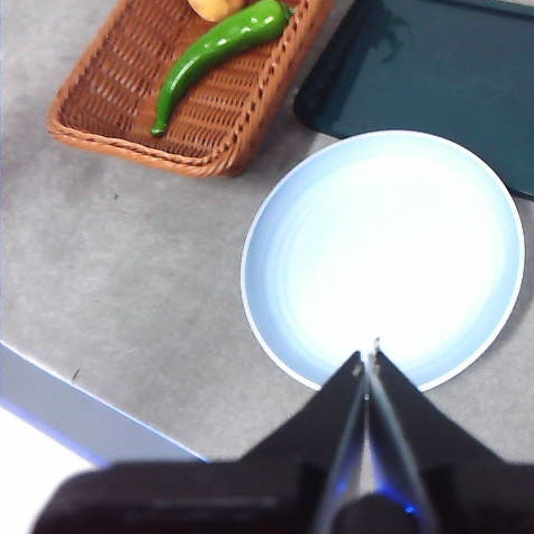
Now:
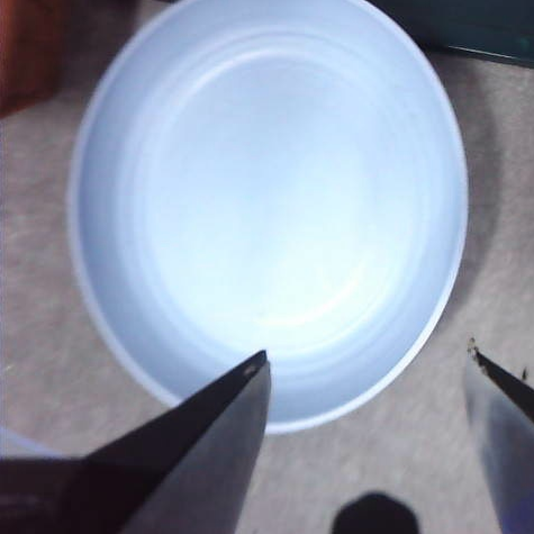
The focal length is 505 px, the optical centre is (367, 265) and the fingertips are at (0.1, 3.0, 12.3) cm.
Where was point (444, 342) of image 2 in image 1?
[491, 366]
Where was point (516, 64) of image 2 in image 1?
out of view
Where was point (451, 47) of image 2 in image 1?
[517, 190]
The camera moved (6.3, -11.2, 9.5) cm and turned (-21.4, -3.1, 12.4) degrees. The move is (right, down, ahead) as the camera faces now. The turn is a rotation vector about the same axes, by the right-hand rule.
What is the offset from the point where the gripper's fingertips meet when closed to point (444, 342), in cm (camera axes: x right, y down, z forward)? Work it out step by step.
In image 1: (491, 366)
Lens distortion: small
With the camera's turn undone = (491, 366) rotated by (21.4, 3.1, -12.4) degrees = (520, 144)
Parallax in y = 144 - 342 = -198 px
Pixels from centre = 144 - 265 = -121 px
Depth = (focal length × move down - pixels from centre × move ahead) / parallax = (505 × (-11.2) - (-121) × 9.5) / (-198) = (-5656 - (-1149.5)) / (-198) = -4506.5 / (-198) = 22.8 cm
Right of the camera = (x - centre x) × depth / focal length = (444 - 367) × 22.8 / 505 = 3.5 cm
Down from the camera = (y - centre y) × depth / focal length = (342 - 265) × 22.8 / 505 = 3.5 cm
From the fingertips = (right, down, depth) - fingertips = (3.5, 3.5, 22.8) - (0.1, 3.0, 12.3) = (3.4, 0.5, 10.5) cm
Between the fingers? no
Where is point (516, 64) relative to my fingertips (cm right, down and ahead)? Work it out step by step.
In image 1: out of view, so can't triangulate
Depth ≈ 21.2 cm
Right of the camera = (x - centre x) × depth / focal length = (516 - 367) × 21.2 / 505 = 6.3 cm
Down from the camera = (y - centre y) × depth / focal length = (64 - 265) × 21.2 / 505 = -8.4 cm
From the fingertips = (right, down, depth) - fingertips = (6.3, -8.4, 21.2) - (0.1, 3.0, 12.3) = (6.2, -11.4, 8.9) cm
Between the fingers? no
